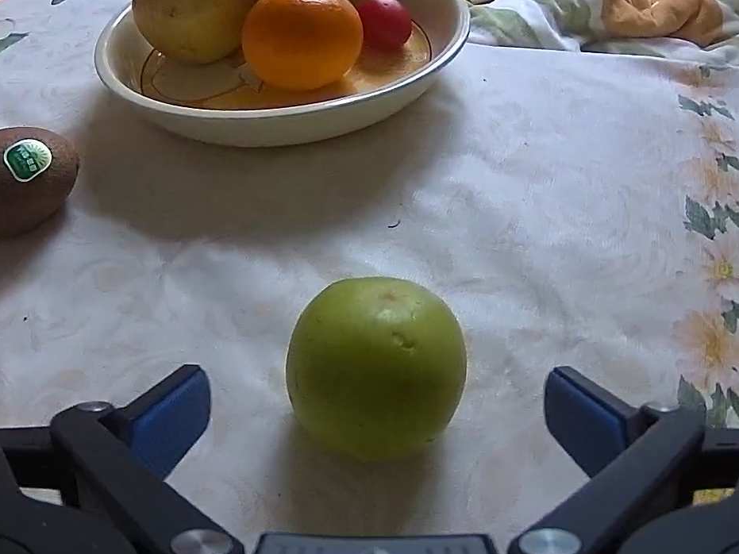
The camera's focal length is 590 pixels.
Estimate the distance from the camera to the bowl. Use millimeters.

Roughly 230 millimetres.

Would a 90 millimetres slot accommodate the large green fruit at (375, 359) widthwise? Write 1 for yes and 0 for no.

1

What is the distance between the camera and the large green fruit at (375, 359)? Use millimeters.

Roughly 144 millimetres.

